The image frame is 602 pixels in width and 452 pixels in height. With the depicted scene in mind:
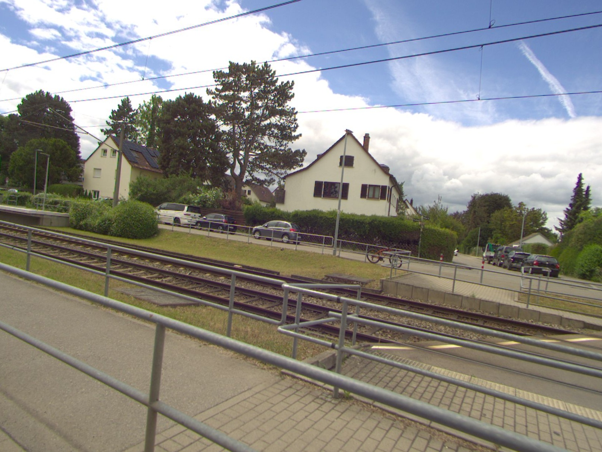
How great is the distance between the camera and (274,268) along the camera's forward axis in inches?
618

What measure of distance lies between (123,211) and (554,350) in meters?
22.8

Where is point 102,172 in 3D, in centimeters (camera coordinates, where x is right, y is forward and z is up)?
(-2724, 5117, 709)

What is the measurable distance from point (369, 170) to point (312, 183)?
215 inches

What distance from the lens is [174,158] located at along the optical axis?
46.3 meters

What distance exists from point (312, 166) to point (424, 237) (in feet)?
45.9

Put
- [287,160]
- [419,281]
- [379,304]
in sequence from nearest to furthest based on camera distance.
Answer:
[379,304]
[419,281]
[287,160]

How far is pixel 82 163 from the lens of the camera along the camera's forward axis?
63039 millimetres

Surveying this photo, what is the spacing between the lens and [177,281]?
10847 mm

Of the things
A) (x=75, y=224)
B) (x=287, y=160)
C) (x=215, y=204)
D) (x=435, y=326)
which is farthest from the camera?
(x=287, y=160)

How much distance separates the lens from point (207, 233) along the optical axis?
26.9 metres

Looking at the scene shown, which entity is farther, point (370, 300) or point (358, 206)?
point (358, 206)

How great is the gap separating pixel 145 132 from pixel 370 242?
68.7m

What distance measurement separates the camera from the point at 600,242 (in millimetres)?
25990

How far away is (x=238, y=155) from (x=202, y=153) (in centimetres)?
515

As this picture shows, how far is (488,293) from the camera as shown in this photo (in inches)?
522

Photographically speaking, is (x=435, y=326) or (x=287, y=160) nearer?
(x=435, y=326)

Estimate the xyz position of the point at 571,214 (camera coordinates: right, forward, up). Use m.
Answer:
(38.04, 52.48, 1.47)

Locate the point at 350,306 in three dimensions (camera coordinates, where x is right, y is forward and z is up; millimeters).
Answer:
(1363, 10080, -2119)

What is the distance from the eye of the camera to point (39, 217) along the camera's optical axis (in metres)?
24.7

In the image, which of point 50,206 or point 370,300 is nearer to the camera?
point 370,300

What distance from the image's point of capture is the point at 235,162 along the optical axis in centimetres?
5355

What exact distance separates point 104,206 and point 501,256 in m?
33.5
